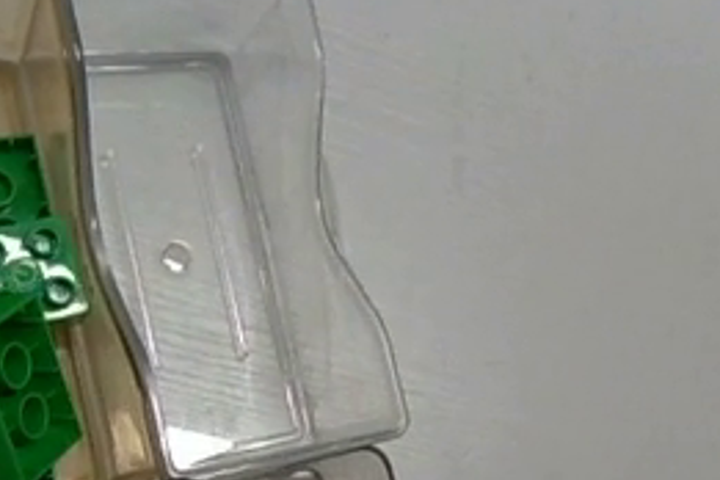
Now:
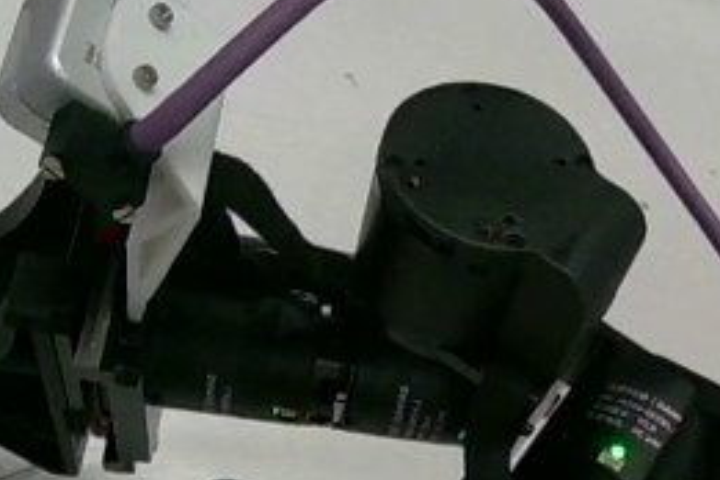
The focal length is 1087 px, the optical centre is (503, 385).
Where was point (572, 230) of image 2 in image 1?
moved
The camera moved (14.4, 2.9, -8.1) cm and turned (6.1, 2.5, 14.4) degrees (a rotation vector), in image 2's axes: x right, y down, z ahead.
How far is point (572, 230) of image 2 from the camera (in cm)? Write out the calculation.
In image 1: it moved, so can't triangulate
Depth by eye ≈ 27.2 cm
